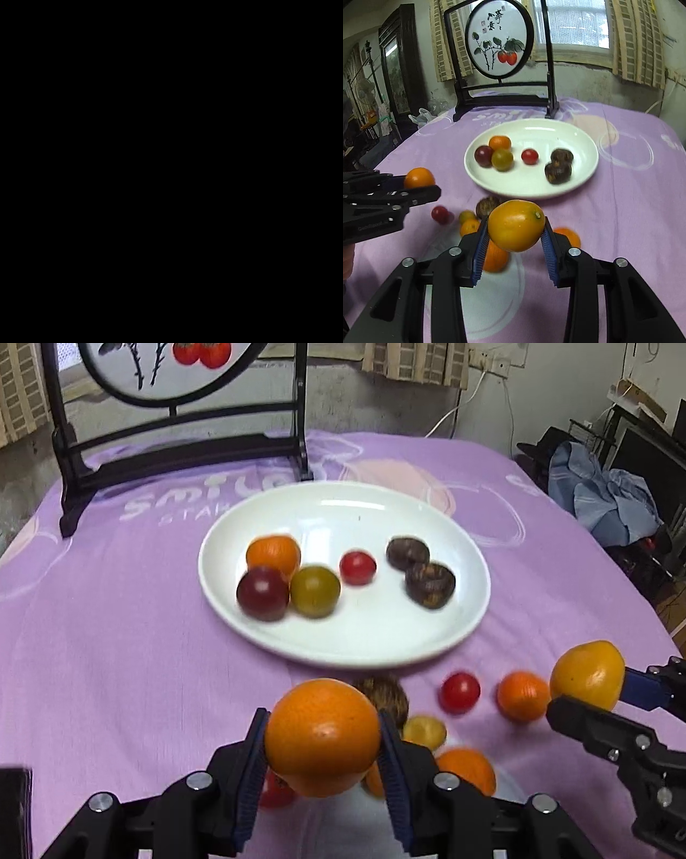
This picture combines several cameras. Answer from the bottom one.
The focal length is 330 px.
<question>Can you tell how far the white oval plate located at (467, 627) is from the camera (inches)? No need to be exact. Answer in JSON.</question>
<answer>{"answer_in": 9}</answer>
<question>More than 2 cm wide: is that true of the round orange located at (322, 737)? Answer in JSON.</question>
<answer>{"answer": true}</answer>
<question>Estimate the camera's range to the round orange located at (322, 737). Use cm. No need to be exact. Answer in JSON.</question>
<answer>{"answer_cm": 9}</answer>
